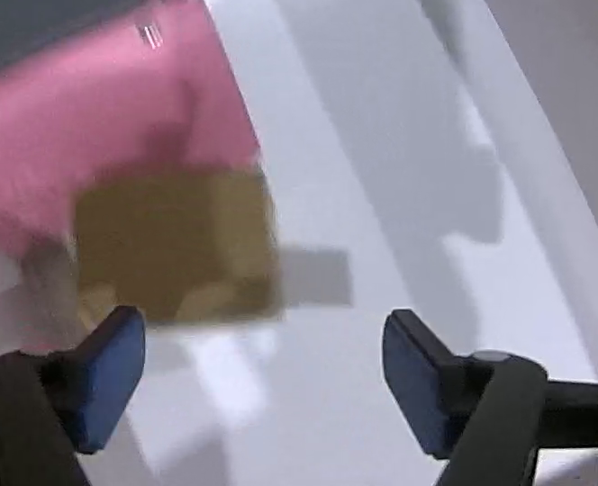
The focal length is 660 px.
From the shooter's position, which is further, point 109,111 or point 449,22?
point 449,22

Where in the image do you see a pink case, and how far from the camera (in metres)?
(80,116), 0.186 metres

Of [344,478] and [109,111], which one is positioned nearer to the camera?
[109,111]

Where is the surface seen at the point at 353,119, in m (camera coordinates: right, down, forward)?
(0.020, -0.046, 0.249)

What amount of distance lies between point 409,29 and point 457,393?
0.189 metres

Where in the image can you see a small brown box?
(179,251)

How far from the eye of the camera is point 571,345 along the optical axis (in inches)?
9.36

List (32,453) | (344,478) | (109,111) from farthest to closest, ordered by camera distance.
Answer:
1. (344,478)
2. (109,111)
3. (32,453)

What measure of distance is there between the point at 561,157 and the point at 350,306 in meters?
0.099

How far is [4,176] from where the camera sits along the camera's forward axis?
0.615 feet

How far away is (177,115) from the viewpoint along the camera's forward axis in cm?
19.3

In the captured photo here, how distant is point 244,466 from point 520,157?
0.153m

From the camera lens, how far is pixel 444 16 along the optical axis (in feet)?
0.826

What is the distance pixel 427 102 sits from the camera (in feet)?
0.816

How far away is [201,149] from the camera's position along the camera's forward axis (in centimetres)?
20.0

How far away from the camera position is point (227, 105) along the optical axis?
0.195 metres

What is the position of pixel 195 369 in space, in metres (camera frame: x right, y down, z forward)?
(-0.037, 0.046, 0.240)

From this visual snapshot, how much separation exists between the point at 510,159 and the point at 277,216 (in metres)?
0.090

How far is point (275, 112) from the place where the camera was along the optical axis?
25.0 cm
